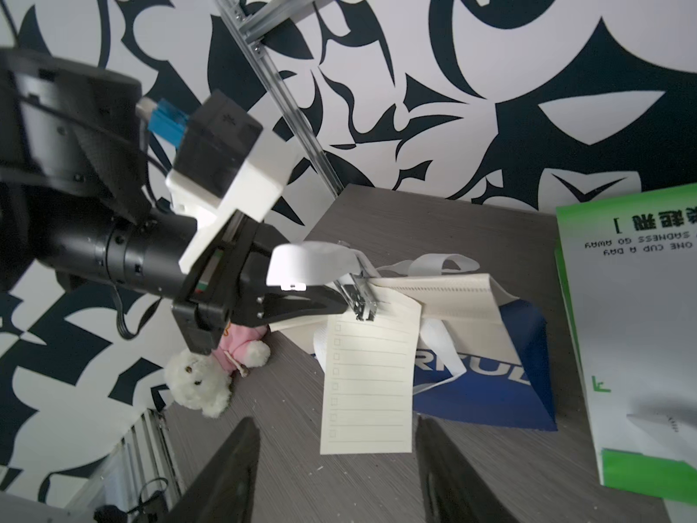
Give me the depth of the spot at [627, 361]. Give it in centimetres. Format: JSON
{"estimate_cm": 28.4}
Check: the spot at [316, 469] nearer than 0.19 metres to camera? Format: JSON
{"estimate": false}
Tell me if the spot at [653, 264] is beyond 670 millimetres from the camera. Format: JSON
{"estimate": false}
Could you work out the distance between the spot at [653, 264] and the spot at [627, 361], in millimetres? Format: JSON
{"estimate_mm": 93}
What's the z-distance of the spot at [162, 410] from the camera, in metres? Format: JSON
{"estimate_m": 0.704}
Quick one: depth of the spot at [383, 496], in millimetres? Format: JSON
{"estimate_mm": 361}
